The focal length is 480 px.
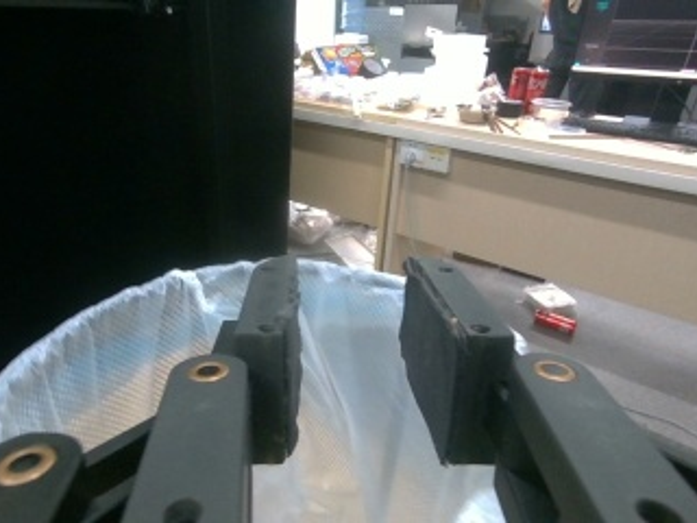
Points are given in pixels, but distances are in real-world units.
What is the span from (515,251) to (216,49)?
1.05m

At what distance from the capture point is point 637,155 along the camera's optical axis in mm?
1271

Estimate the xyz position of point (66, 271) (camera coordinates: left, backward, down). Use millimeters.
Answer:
(738, -1178, 26)

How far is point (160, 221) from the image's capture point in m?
1.36

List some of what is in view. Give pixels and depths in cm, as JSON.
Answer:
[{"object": "liner", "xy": [96, 369], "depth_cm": 23.3}]

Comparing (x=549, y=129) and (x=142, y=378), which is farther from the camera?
(x=549, y=129)

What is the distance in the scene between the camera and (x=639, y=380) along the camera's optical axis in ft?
5.34

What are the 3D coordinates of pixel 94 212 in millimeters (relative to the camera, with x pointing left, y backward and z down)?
(670, -1196, -130)

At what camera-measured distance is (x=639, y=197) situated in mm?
1287

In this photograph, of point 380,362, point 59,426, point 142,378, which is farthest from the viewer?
point 380,362

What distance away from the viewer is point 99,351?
235 millimetres

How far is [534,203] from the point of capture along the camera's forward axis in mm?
1437

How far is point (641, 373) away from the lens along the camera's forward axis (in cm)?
165.8

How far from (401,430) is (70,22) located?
119.2 centimetres

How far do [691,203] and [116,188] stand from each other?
146.7 cm

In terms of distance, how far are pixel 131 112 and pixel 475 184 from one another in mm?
1021

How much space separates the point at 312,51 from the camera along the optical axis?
182.9cm

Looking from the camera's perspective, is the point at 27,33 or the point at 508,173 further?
the point at 508,173
